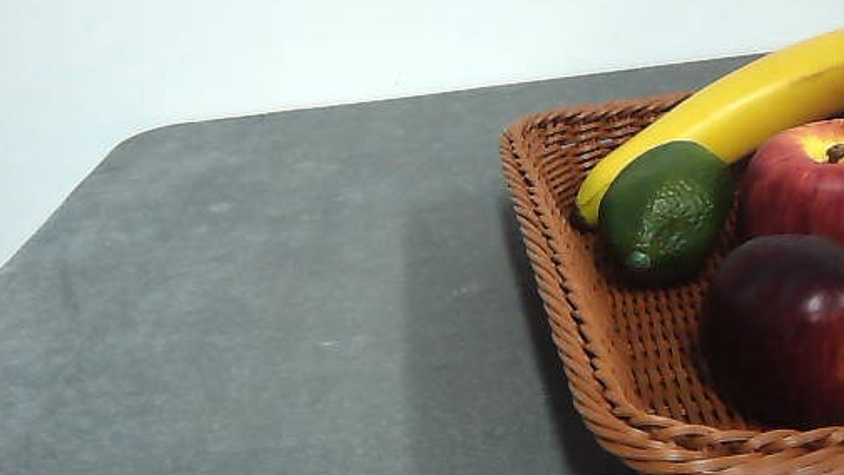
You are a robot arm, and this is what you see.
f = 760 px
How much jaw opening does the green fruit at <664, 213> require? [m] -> around 0.053 metres
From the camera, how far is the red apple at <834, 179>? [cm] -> around 29.9 centimetres
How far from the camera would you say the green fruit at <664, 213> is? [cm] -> around 33.5 centimetres
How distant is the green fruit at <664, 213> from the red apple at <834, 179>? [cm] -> around 6.5 centimetres
